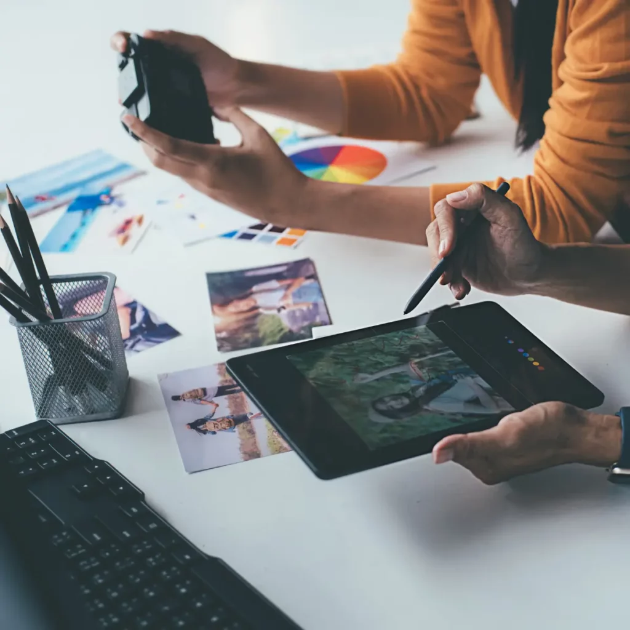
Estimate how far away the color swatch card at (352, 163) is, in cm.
125.1
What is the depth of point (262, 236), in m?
1.071
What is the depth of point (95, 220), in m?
1.101
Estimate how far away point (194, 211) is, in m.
1.115
